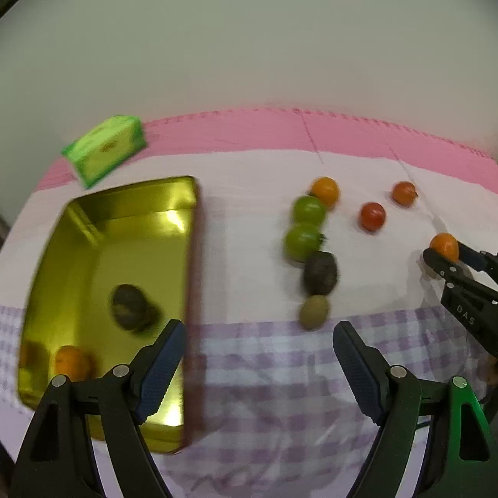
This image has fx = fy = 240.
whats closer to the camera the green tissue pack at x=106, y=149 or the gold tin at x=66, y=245 the gold tin
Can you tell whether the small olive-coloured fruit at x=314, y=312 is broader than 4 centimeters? no
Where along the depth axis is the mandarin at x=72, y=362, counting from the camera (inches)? 5.4 inches
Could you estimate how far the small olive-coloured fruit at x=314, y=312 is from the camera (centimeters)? 17.0 centimeters
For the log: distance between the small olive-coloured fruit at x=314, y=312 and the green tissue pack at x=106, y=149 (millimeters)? 362 millimeters
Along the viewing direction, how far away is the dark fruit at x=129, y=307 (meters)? 0.168 meters
